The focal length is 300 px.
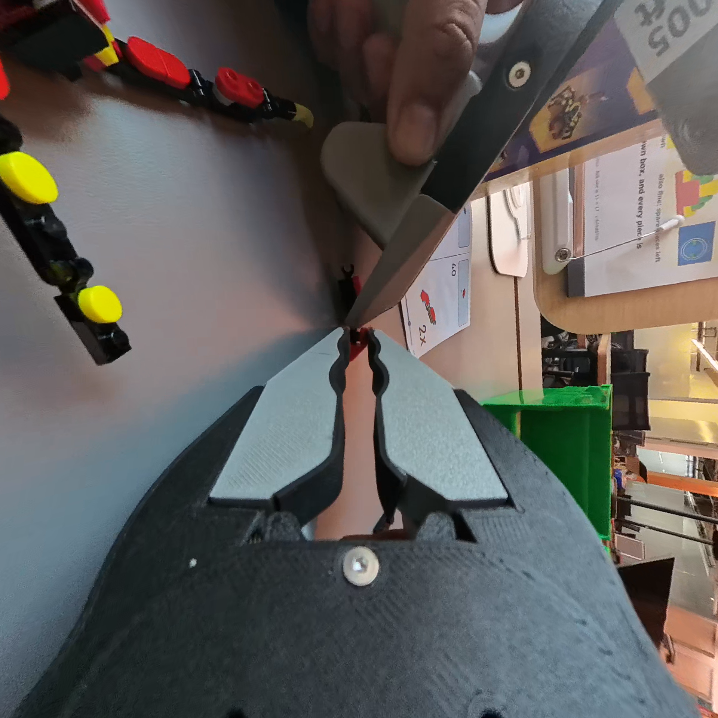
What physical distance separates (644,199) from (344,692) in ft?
1.179

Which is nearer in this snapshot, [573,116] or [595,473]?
[573,116]

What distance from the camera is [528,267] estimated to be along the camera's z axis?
0.461 m

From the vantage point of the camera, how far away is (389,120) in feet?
0.341

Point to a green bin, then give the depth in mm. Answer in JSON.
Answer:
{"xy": [563, 447], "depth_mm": 438}

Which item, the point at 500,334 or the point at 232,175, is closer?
the point at 232,175

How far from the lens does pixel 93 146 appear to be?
0.080 metres

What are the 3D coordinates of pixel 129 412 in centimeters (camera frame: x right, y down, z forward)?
(-6.6, 1.5, 8.6)

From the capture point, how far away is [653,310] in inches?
10.56

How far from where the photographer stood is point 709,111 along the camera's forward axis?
11.2 cm

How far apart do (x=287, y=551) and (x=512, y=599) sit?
3.6 cm

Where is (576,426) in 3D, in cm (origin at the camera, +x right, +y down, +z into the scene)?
(30.9, 9.6, 42.8)

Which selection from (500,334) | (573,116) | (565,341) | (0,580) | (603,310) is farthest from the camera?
(565,341)

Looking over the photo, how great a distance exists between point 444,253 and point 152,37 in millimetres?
186

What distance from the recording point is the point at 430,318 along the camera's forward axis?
224 mm

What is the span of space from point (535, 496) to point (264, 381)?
0.096 metres

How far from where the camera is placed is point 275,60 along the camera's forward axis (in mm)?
122

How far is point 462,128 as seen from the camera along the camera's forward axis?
0.305ft
